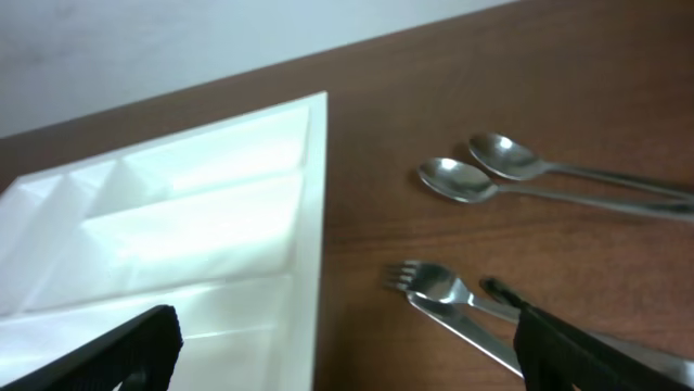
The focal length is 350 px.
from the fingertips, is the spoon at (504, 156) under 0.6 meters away Yes
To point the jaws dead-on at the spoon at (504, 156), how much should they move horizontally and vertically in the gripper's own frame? Right 0.138 meters, down 0.025 meters
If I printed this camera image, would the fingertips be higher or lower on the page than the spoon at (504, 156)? Lower
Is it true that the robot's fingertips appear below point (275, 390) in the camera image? No
